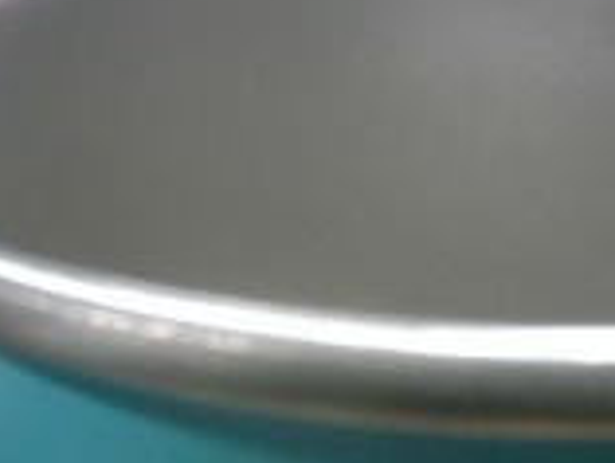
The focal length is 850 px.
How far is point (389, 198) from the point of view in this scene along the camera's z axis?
131 mm

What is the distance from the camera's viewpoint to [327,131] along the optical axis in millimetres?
128

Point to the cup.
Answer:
(468, 461)

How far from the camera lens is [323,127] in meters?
0.128

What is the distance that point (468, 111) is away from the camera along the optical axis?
0.414 feet

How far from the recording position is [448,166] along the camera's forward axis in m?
0.129
